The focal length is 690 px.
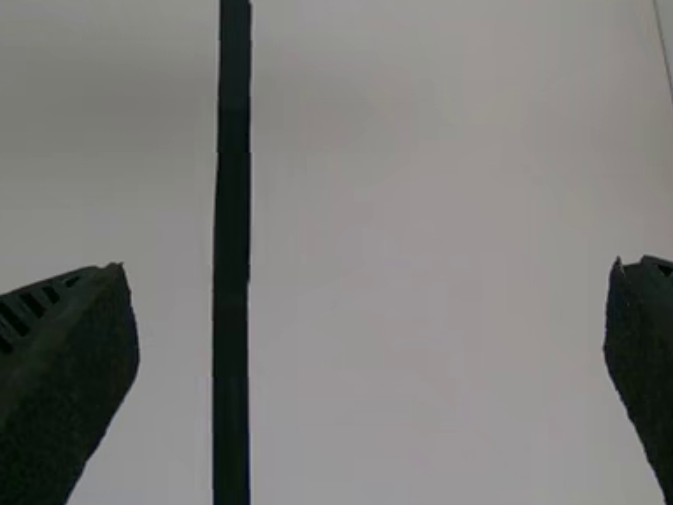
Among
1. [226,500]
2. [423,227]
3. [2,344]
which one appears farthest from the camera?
[423,227]

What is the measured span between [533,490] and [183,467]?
192mm

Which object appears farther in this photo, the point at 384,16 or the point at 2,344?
the point at 384,16

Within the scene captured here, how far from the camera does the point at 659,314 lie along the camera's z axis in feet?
0.30

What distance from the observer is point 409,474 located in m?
0.38

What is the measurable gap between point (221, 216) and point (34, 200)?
3.78 inches

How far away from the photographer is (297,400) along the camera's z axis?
0.38 meters

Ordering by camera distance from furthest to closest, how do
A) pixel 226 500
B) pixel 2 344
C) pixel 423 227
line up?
pixel 423 227, pixel 226 500, pixel 2 344

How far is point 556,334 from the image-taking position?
41.3 centimetres

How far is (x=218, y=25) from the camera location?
0.43 m

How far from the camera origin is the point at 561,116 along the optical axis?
0.46m

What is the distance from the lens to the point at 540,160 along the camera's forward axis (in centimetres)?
44.4

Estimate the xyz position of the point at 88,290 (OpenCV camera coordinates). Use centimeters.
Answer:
(-3.7, 0.6, 10.8)

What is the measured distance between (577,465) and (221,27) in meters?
0.34

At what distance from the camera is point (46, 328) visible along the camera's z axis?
0.10 m

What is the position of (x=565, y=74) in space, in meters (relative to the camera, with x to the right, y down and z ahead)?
(0.161, -0.125, 0.467)

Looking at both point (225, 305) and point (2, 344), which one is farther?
point (225, 305)

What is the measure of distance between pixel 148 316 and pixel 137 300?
0.033ft

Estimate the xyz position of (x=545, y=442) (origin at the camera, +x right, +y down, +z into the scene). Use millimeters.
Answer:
(122, 111, 394)

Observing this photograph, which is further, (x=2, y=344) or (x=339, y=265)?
(x=339, y=265)

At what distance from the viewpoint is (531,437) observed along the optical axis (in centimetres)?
39.3

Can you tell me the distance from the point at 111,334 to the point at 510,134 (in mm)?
377

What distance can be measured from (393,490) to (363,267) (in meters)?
0.12
